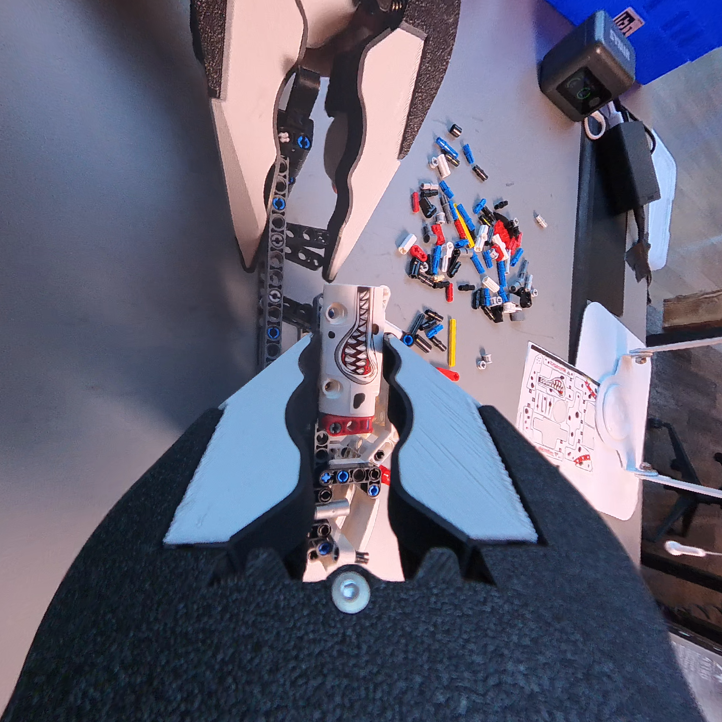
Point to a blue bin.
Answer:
(652, 10)

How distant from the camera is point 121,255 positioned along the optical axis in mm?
175

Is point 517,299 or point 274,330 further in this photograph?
point 517,299

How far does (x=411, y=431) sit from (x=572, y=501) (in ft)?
0.120

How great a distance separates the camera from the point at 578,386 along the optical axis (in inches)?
14.53

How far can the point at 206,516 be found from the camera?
0.065 metres

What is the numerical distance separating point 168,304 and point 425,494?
173mm

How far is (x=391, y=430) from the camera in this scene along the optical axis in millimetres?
163

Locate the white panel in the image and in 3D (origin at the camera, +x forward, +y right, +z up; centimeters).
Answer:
(348,362), at (14.3, -0.6, -0.1)

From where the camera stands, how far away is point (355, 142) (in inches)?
6.03

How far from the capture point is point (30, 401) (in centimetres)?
15.1

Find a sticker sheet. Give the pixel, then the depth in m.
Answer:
(557, 415), 0.350 m

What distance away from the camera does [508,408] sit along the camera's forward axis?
1.043 feet

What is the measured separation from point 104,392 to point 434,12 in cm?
21.6

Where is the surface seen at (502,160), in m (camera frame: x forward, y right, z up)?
(0.343, 0.137, 0.194)

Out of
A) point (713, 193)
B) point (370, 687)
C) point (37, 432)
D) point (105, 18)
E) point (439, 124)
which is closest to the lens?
point (370, 687)

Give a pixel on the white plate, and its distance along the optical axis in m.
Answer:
(611,450), 0.397 m

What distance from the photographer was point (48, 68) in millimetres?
167

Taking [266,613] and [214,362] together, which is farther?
[214,362]

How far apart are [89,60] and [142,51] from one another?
28mm

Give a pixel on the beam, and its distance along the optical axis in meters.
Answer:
(274, 274), 0.154 meters

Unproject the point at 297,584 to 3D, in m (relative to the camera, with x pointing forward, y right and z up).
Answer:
(0.051, -0.010, -0.034)
